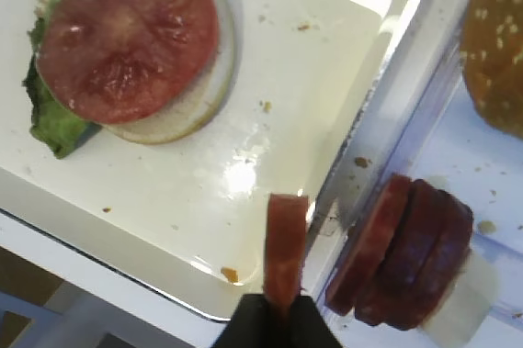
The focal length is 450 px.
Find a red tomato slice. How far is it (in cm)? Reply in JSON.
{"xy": [115, 59], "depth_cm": 19.7}
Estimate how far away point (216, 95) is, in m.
0.211
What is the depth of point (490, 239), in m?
0.216
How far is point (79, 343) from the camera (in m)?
0.533
